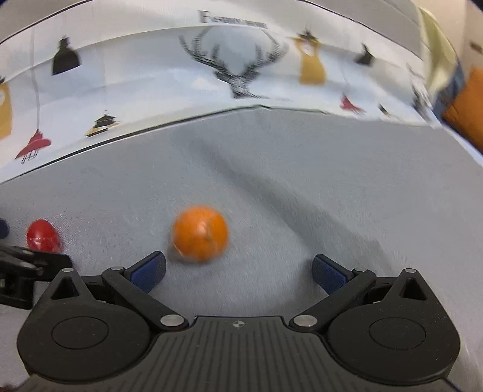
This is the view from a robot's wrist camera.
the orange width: 3.5 centimeters
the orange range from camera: 12.7 centimeters
